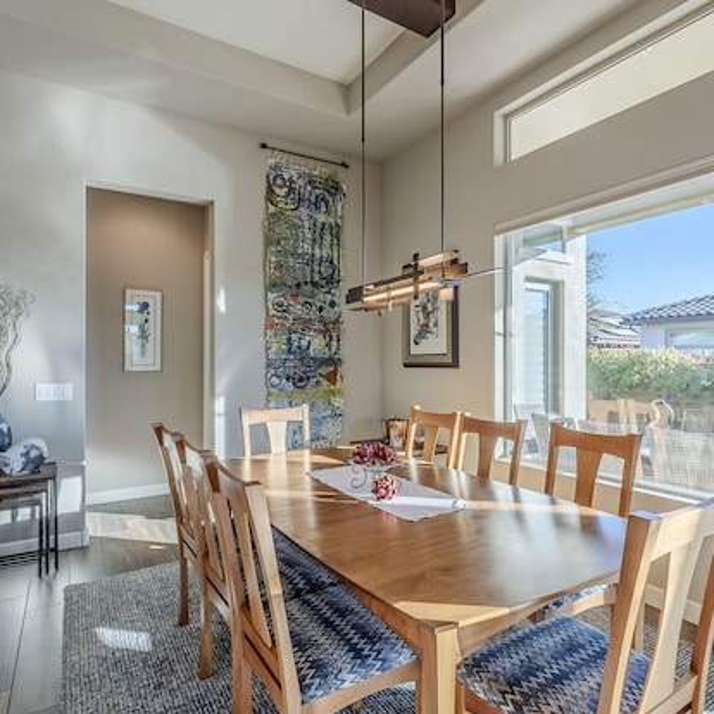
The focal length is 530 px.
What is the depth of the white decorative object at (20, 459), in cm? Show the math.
Endpoints: (0, 456), (48, 456)
Physical size ≈ 29.9 cm
Apparent size = 48 - 0 = 48 px
Distance = focal length * physical size / apparent size = 530 * 29.9 / 48 = 330.1 cm
